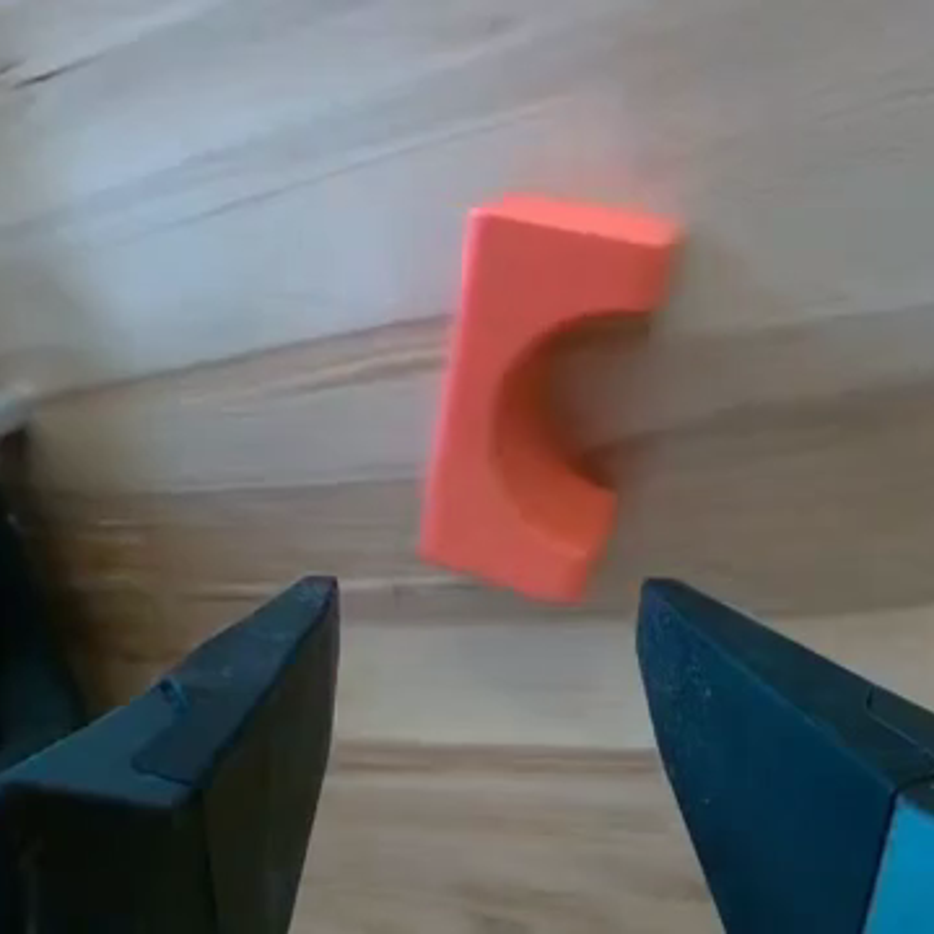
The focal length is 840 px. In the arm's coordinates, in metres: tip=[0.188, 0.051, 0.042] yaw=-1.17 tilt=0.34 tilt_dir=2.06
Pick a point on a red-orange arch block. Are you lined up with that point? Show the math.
Red-orange arch block: pixel (530, 393)
Spot straight below the gripper: (576, 481)
Gap right in the image ≈ -0.010 m
Gap up in the image ≈ 0.016 m
Image right, in the arm's axes = (cos(yaw), sin(yaw)) = (cos(-1.17), sin(-1.17)) = (0.390, -0.921)
Image up, in the arm's axes = (-sin(yaw), cos(yaw)) = (0.921, 0.390)
Move = gap right · image right + gap up · image up = -0.010 · (0.390, -0.921) + 0.016 · (0.921, 0.390) = (0.011, 0.015) m
New position = tip + move = (0.188, 0.051) + (0.011, 0.015) = (0.199, 0.066) m
Length of the move = √(0.011² + 0.015²) = 0.019 m
Lined up (within 0.02 m)? 0.019 < 0.02, so yes
